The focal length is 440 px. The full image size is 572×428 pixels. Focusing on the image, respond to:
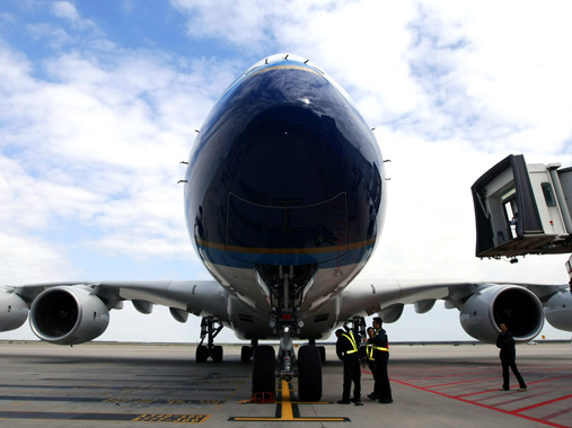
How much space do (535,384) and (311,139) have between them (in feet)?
23.4

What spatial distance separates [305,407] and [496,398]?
3.11 m

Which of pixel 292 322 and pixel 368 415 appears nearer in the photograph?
pixel 368 415

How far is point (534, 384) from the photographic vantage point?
8.47 metres

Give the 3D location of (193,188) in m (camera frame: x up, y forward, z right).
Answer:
(0.34, 5.82, -1.23)

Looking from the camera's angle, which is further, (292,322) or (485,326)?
(485,326)

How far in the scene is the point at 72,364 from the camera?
13.6 m

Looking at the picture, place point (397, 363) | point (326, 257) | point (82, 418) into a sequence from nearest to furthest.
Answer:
point (82, 418) → point (326, 257) → point (397, 363)

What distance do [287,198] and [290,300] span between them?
2.20 m

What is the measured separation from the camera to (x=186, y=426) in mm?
4426

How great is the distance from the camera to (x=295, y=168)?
4.93 meters

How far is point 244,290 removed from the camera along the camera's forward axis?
7054mm

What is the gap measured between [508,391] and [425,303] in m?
7.93

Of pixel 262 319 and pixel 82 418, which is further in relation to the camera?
pixel 262 319

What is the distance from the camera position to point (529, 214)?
7648 mm

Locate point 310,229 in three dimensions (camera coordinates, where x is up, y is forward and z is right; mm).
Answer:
(-191, 5530, 312)

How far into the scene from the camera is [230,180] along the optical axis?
512 centimetres

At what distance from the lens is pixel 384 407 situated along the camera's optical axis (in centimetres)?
589

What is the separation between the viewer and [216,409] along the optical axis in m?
5.53

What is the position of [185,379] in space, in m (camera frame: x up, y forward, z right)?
(-3.56, 9.48, -2.17)

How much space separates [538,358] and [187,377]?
1458cm

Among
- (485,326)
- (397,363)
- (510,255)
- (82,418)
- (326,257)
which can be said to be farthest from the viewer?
(397,363)

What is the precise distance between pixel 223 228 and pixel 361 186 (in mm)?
1816
